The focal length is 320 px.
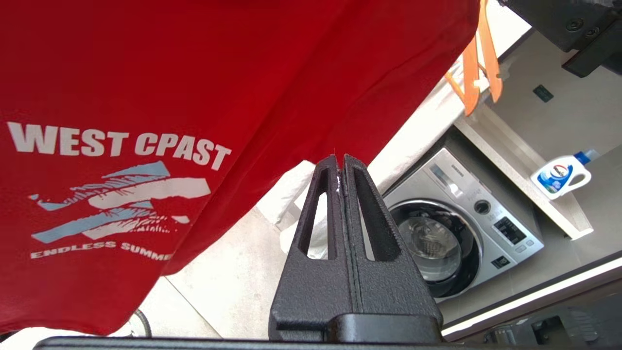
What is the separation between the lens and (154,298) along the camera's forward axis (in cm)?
108.8

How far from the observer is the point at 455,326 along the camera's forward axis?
1.472 meters

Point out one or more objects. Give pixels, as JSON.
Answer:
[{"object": "washing machine", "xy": [461, 234]}]
